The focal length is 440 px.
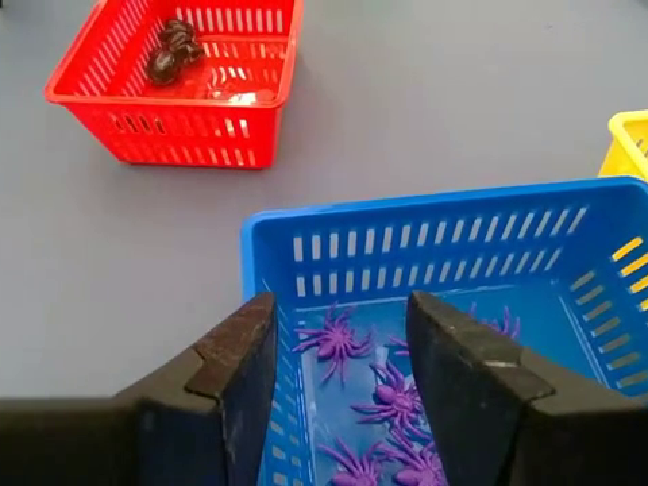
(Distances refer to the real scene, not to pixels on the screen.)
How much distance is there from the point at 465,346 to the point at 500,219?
10.8 centimetres

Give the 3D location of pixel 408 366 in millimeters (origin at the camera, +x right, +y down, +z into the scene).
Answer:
(35, 52, 185)

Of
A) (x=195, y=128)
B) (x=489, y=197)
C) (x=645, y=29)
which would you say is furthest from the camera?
(x=645, y=29)

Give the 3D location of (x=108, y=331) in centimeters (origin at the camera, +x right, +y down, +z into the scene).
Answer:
(-9.7, 4.0, 19.2)

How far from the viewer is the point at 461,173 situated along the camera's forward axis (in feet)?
0.81

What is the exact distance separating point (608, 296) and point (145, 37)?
290 mm

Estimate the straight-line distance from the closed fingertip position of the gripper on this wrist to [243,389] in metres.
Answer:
0.04

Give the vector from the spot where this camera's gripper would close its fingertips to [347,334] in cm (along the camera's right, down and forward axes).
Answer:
(0.6, 2.1, 8.2)

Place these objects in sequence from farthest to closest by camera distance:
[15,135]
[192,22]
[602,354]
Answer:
[192,22] → [15,135] → [602,354]

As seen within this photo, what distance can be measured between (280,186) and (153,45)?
0.14 meters

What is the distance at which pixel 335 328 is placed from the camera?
0.19 metres

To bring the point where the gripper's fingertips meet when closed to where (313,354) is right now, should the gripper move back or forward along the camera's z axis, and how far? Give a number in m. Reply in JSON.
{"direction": "forward", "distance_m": 0.078}

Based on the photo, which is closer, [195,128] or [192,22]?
[195,128]

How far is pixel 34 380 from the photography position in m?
0.18

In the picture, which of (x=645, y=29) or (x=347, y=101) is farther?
(x=645, y=29)

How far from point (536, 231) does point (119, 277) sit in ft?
0.62

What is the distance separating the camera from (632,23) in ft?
1.08

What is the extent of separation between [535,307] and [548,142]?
11.2cm

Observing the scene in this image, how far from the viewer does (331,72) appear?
297 mm

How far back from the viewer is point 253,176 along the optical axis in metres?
0.24

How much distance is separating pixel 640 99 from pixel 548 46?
0.07m

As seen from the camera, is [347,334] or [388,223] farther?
[347,334]

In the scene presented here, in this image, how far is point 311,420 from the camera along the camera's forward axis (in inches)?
6.78

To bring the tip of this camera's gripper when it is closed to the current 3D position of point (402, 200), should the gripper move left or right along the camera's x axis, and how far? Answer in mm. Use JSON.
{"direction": "right", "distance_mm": 24}

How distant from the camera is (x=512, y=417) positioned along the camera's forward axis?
0.214 ft

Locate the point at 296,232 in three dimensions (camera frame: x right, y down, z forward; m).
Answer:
(-0.010, -0.004, 0.161)

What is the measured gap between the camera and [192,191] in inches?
9.37
